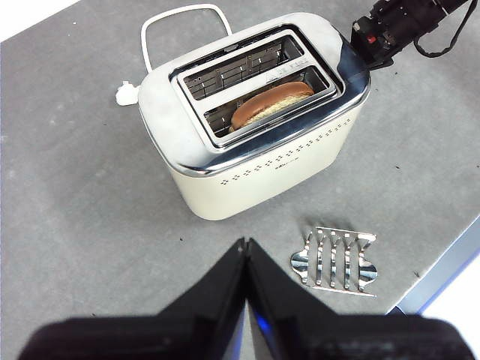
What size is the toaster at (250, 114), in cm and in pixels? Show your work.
Physical size ≈ 24.8 cm
Endpoints: (163, 156), (363, 61)
Size in the image = √((363 − 163)² + (156 − 61)²) = 221 px
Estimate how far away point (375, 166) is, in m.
0.541
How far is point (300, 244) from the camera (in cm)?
49.2
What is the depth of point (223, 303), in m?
0.083
